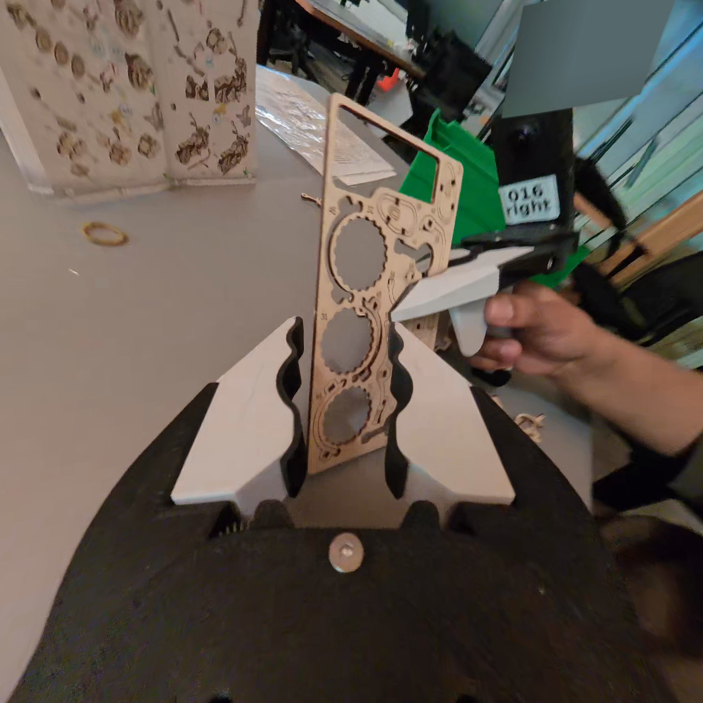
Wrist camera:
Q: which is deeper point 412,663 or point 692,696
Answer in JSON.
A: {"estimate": "point 692,696"}
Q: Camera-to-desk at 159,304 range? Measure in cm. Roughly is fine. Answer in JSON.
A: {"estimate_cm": 18}
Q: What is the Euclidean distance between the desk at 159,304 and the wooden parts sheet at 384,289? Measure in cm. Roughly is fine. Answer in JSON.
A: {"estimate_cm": 14}
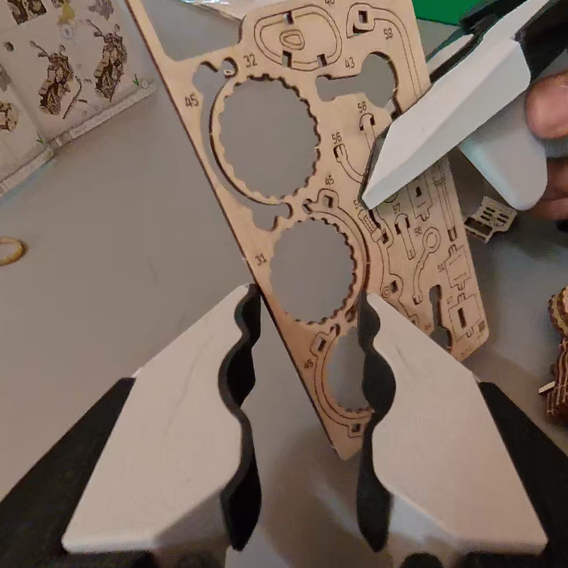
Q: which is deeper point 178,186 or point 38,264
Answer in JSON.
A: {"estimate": "point 178,186"}
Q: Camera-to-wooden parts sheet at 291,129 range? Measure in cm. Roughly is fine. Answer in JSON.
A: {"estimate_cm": 31}
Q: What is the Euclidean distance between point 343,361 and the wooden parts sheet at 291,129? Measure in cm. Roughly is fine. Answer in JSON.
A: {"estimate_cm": 18}
